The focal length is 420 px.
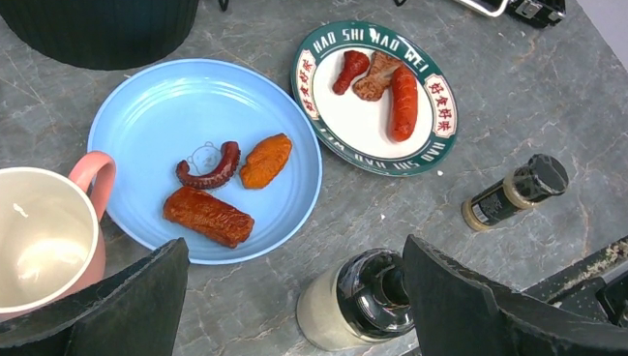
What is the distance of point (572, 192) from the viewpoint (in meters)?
0.536

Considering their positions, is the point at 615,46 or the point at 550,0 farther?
the point at 615,46

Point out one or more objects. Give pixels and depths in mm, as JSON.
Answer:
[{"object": "small dark spice bottle", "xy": [514, 192], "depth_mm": 392}, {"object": "pink mug", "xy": [11, 243], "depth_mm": 270}, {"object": "black cap", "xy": [353, 302], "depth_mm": 266}, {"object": "green-rimmed plate", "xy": [359, 132], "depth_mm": 453}]

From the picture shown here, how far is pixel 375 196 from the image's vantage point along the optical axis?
432 mm

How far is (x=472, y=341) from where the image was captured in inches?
3.53

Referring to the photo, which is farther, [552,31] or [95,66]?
[552,31]

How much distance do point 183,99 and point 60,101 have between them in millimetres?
105

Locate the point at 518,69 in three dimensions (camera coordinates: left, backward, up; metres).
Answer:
(-0.288, -0.605, 0.153)

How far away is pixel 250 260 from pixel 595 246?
0.424 m

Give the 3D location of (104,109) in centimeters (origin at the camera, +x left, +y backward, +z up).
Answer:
(17.4, -34.4, 5.6)

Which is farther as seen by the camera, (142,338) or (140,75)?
(140,75)

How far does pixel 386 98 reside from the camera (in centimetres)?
48.7

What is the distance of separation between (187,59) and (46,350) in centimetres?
36.3

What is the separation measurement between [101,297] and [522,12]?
708 millimetres

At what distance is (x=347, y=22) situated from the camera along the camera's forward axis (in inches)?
19.50

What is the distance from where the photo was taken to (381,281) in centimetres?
26.3

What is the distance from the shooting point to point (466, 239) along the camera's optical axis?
1.472 feet

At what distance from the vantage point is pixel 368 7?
554 millimetres
